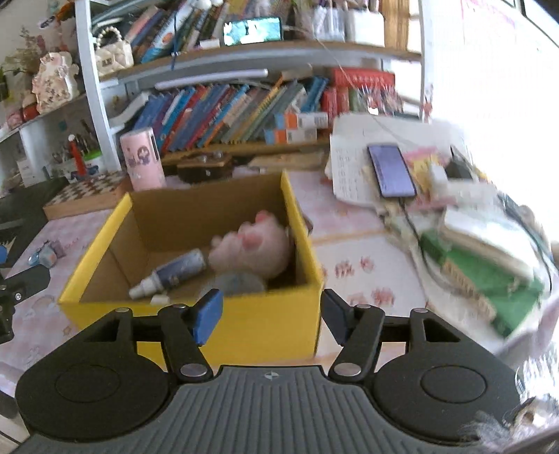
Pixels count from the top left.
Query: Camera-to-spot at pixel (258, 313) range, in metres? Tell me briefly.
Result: Its depth is about 0.193 m.
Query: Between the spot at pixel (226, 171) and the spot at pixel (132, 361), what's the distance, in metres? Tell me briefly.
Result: 0.586 m or so.
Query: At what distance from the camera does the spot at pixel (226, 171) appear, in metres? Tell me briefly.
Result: Looks like 0.608 m.
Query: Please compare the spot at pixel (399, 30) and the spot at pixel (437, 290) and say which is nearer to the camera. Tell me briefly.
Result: I'd say the spot at pixel (437, 290).
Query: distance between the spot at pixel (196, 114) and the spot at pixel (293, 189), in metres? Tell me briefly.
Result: roughly 0.385 m
